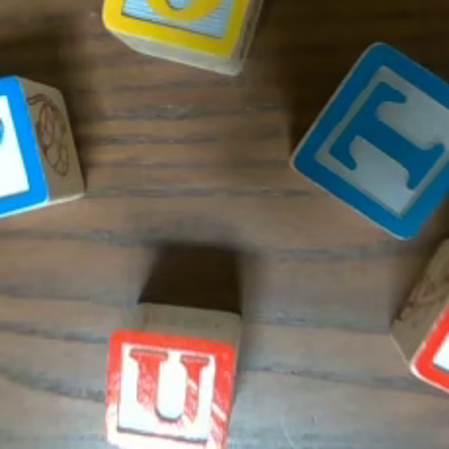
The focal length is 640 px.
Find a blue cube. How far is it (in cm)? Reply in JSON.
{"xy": [393, 143], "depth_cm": 13.0}
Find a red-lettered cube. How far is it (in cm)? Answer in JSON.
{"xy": [176, 352], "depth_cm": 15.0}
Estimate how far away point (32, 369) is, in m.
0.192
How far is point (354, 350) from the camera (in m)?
0.171
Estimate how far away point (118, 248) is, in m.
0.178
